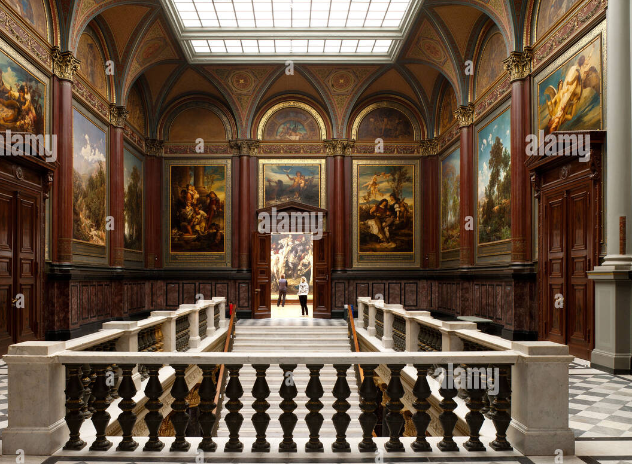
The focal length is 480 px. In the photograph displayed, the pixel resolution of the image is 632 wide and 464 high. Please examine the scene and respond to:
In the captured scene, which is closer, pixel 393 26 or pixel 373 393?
pixel 373 393

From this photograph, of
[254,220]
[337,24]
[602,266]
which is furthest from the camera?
[254,220]

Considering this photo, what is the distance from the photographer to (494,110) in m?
13.2

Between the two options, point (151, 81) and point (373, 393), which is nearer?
point (373, 393)

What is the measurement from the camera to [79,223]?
11.9 meters

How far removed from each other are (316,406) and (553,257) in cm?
826

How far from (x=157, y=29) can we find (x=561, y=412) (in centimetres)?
1434

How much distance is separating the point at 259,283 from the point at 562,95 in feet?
34.8

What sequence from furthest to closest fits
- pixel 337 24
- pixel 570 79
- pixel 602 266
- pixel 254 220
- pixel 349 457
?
pixel 254 220, pixel 337 24, pixel 570 79, pixel 602 266, pixel 349 457

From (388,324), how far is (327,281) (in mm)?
7471

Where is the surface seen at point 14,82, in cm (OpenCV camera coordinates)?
(-588, -292, 921)

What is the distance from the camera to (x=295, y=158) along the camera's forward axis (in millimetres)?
18193

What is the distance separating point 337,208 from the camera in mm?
17697

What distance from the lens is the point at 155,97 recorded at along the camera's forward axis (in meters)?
17.5

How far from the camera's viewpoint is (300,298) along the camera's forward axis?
17114 mm

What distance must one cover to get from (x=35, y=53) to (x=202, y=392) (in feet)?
31.0

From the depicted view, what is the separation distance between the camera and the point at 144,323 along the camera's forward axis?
651 centimetres

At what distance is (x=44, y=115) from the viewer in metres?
10.4

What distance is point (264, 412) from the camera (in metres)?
3.77

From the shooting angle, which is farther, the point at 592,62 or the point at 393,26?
the point at 393,26

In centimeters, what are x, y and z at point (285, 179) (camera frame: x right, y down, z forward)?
(-117, -197, 1809)

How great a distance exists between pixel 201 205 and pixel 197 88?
436 centimetres

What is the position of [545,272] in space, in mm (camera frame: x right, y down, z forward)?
(4890, 873, 10558)
